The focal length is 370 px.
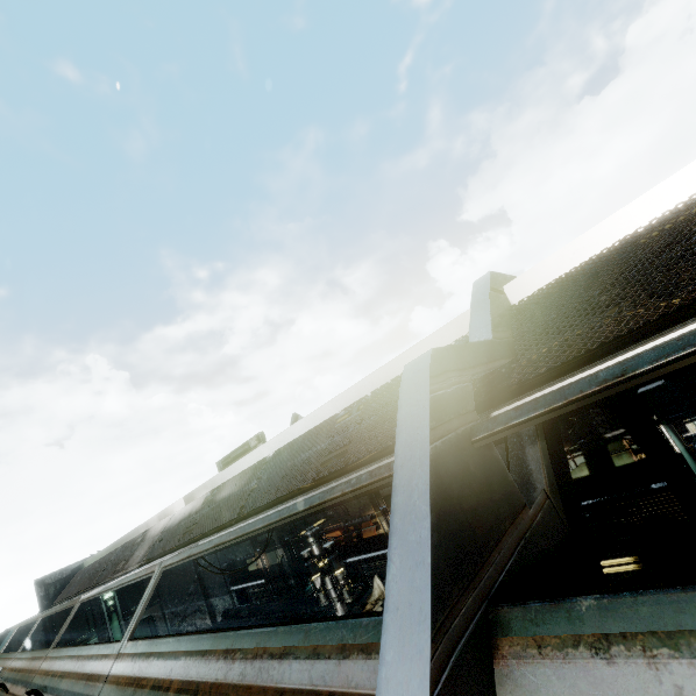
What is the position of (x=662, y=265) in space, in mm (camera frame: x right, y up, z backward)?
(1823, 468, -2161)

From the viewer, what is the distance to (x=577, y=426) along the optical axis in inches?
299

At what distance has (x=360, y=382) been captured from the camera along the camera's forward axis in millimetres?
4483

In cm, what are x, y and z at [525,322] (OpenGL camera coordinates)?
(134, 18, -281)

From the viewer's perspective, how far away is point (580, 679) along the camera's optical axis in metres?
0.88

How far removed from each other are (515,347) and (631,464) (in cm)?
657

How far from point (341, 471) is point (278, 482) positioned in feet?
4.40

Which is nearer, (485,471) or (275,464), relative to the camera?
(485,471)

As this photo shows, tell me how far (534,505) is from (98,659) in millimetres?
4441

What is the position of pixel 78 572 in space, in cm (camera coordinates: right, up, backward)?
(-893, -747, -1221)

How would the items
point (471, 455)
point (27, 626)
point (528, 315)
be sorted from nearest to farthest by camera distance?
point (471, 455), point (528, 315), point (27, 626)

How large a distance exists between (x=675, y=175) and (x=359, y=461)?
10.5ft

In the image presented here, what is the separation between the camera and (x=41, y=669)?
16.7ft

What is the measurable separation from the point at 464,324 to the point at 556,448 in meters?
1.63

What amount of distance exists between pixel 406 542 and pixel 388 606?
184 millimetres

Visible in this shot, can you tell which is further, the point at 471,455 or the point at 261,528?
the point at 261,528

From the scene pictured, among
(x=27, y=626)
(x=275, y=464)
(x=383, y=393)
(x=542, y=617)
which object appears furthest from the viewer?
(x=27, y=626)

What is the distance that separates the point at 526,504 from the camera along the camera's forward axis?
1.63m

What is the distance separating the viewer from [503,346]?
253cm

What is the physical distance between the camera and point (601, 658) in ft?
2.87

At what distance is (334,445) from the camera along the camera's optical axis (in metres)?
3.87

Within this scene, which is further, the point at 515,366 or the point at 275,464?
the point at 275,464

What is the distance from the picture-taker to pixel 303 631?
1.68 m
